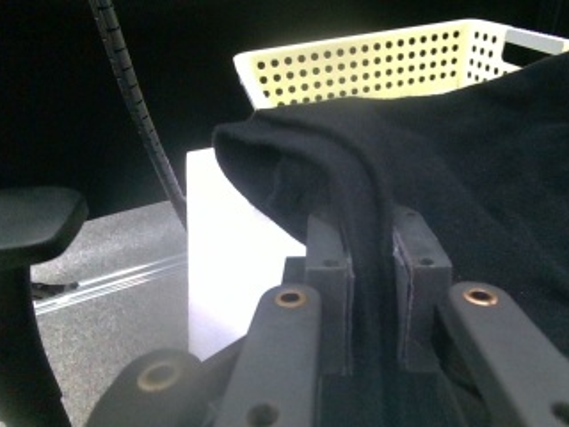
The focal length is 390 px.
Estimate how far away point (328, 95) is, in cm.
45.9
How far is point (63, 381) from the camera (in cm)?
99.4
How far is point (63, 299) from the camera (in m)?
1.22
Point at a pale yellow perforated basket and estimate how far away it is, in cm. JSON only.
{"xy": [427, 59], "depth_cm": 47.2}
